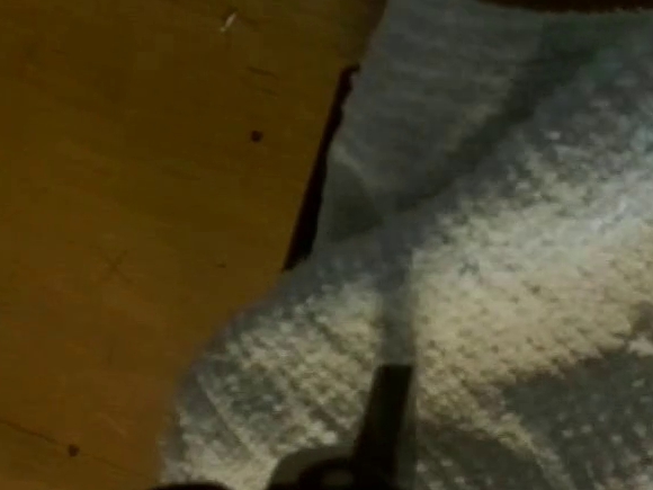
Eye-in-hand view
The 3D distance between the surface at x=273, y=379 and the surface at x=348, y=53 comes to 16.7 cm.
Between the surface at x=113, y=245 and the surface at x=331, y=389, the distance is 21.1 cm.
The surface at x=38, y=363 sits 38.8 cm from the camera.
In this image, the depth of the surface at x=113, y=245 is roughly 36.1 cm.
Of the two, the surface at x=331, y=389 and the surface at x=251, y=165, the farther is the surface at x=251, y=165.
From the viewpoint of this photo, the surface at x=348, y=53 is 31.0 cm away.
